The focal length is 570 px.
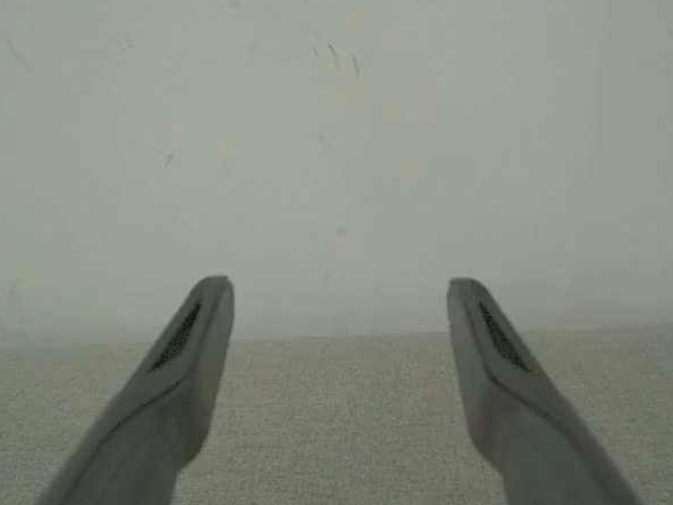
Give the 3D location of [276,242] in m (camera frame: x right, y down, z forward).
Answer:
(-0.059, -0.010, 0.551)

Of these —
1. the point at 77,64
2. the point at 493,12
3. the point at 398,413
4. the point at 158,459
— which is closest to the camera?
the point at 158,459

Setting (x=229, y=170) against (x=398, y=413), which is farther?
(x=229, y=170)

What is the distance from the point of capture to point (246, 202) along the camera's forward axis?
534 mm

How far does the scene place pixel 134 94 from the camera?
1.617 ft

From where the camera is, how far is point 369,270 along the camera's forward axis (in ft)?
1.828

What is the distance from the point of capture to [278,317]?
59.0cm

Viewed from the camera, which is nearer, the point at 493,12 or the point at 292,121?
the point at 493,12

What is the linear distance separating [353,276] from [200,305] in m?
0.463

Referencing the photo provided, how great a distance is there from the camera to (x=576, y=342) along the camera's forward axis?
1.352 feet

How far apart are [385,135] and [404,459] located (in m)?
0.282

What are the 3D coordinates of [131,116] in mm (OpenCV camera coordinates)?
(-185, -122, 502)

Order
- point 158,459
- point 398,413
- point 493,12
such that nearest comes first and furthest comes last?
point 158,459, point 398,413, point 493,12

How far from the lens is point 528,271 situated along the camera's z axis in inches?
21.31

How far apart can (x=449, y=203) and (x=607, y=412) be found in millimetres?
237

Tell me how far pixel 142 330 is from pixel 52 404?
23.1 cm

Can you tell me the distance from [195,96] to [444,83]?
0.710 ft

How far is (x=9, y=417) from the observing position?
37.0cm

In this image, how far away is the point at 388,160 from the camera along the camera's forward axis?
503 millimetres

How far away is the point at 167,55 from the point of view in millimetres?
475

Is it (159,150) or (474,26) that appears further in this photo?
(159,150)

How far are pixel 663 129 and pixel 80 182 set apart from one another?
0.529 metres

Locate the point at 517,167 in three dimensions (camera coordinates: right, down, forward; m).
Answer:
(0.161, -0.075, 0.496)
